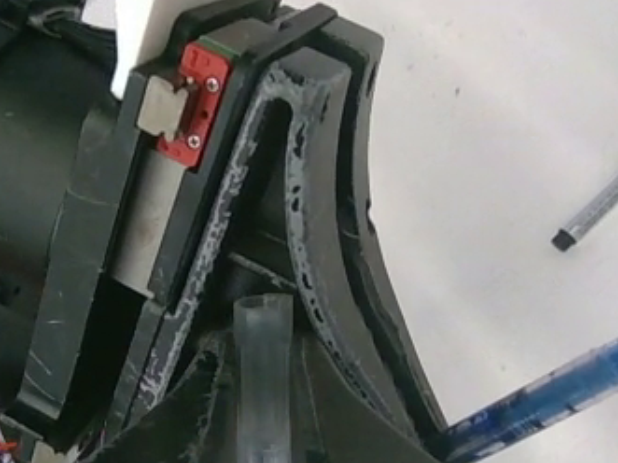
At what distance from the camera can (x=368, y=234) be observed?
16.9 centimetres

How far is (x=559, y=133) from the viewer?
0.394m

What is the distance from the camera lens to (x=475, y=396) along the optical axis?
360 mm

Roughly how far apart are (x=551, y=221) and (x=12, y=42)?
299mm

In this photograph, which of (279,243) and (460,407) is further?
(460,407)

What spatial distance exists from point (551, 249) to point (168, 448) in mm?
320

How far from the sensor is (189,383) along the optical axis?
10.9 centimetres

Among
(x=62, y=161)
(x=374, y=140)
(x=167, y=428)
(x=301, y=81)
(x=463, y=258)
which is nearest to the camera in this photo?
(x=167, y=428)

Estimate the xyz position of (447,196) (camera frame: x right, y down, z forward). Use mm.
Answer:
(75, -19, 404)

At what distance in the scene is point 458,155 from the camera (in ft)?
1.348

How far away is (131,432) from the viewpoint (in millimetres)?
90

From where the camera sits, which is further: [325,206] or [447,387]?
[447,387]

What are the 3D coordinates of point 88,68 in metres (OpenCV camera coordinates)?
(-0.045, -0.033, 0.146)

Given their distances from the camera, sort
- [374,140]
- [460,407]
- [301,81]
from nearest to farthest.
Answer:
[301,81] → [460,407] → [374,140]

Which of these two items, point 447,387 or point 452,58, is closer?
point 447,387

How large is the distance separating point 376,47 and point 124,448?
0.103 metres

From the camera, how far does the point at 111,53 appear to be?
15.1 centimetres

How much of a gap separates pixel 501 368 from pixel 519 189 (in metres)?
0.096

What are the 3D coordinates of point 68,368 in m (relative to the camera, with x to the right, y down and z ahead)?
(-0.048, 0.027, 0.140)

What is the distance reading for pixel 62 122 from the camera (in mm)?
139

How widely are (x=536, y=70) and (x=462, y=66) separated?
4.2 centimetres

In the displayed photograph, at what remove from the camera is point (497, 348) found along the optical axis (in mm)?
365

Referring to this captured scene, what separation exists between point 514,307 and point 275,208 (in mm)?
260
